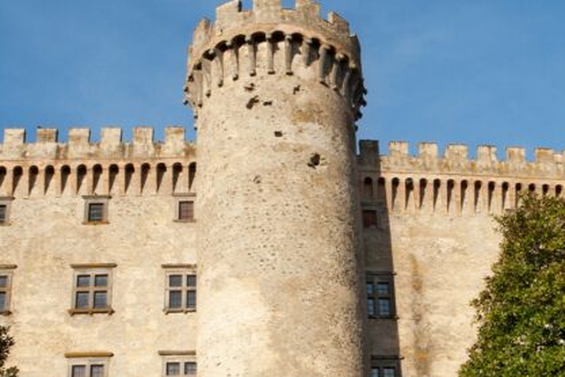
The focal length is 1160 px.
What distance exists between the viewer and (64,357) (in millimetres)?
35580

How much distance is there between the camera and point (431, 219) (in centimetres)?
3988

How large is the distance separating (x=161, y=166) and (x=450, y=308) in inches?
422

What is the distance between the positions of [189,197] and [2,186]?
20.6 ft

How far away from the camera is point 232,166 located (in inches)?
1352

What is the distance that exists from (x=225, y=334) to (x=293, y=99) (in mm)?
8409

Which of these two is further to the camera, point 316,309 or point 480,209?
point 480,209

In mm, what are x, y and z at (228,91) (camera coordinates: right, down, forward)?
(-1674, -2971, 36322)

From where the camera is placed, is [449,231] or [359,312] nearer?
[359,312]

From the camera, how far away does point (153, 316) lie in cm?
3653

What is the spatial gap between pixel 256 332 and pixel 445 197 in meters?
12.1

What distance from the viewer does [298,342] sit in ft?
99.4

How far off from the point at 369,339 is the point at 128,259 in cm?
824

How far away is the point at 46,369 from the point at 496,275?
1386 centimetres

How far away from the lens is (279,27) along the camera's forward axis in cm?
3665

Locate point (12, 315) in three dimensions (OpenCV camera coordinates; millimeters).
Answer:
(-8495, 3987, 36434)

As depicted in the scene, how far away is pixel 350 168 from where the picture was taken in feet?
118

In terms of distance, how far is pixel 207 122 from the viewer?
36428 mm

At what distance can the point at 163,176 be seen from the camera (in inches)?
1547

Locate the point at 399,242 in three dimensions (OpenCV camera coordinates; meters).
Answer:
(3.93, 1.81, 39.21)
